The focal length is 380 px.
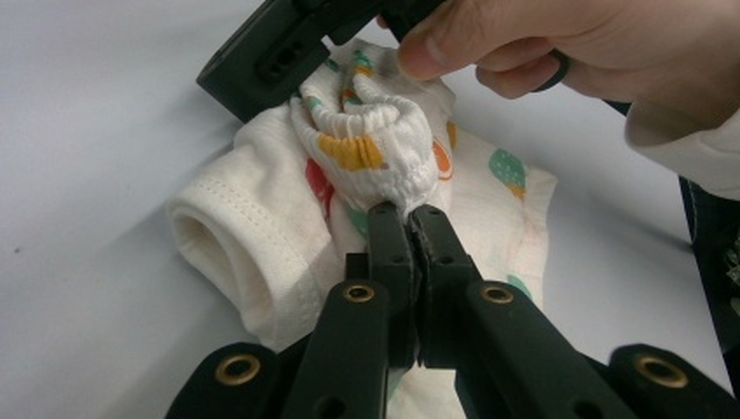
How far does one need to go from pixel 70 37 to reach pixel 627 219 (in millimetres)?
303

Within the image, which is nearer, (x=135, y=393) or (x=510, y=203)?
(x=135, y=393)

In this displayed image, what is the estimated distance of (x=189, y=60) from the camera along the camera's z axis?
16.0 centimetres

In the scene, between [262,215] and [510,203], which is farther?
[510,203]

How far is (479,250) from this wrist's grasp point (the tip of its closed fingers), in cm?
6.2

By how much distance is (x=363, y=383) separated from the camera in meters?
0.049

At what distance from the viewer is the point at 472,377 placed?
0.218ft

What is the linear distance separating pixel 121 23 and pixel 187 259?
117 mm

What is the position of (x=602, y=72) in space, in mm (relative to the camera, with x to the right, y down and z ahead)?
(95, -56, 154)

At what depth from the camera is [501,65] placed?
6.02 inches

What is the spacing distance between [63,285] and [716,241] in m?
0.355

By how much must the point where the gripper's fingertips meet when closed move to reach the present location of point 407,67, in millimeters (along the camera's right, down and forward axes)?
(2, -53, 6)

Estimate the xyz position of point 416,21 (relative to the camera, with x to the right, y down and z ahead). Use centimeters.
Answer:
(1.6, -6.4, 12.9)

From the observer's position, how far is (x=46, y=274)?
93 mm

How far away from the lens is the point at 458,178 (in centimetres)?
19.0

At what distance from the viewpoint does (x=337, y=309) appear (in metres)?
0.063

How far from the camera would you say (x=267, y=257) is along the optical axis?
0.079m

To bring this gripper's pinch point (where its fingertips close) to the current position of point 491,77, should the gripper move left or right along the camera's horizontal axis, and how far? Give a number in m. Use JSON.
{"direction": "right", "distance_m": 0.045}

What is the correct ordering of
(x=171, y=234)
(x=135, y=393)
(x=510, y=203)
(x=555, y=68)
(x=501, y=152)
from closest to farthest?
1. (x=135, y=393)
2. (x=171, y=234)
3. (x=555, y=68)
4. (x=510, y=203)
5. (x=501, y=152)

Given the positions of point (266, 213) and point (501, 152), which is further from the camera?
point (501, 152)

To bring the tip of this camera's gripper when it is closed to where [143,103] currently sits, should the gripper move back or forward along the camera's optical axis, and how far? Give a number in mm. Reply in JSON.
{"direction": "forward", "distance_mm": 23}

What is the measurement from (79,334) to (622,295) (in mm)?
221

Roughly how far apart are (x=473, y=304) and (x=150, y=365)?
3.11 inches

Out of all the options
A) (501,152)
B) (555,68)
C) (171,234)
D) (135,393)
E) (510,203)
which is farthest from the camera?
(501,152)

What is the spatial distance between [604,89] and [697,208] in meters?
0.197

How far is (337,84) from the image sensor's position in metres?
0.129

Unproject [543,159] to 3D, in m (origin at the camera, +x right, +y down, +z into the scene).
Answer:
(0.110, -0.032, 0.240)
